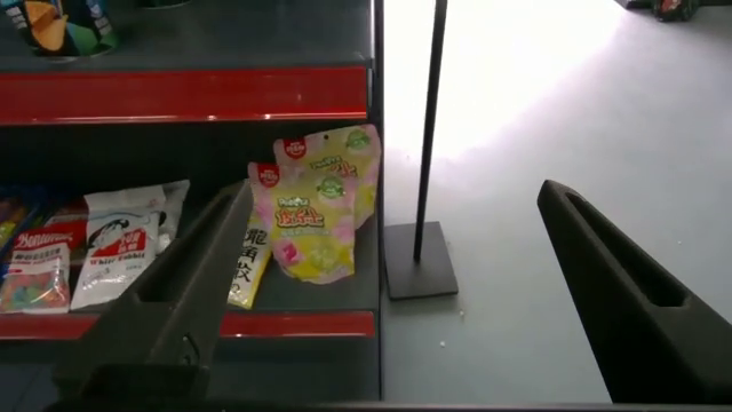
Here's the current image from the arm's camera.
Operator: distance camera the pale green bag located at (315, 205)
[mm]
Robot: About 562 mm.
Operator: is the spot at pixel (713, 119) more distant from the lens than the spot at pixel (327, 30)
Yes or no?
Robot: Yes.
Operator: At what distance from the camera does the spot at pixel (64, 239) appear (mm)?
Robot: About 669 mm.
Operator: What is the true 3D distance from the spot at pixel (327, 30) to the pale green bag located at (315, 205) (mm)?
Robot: About 270 mm.
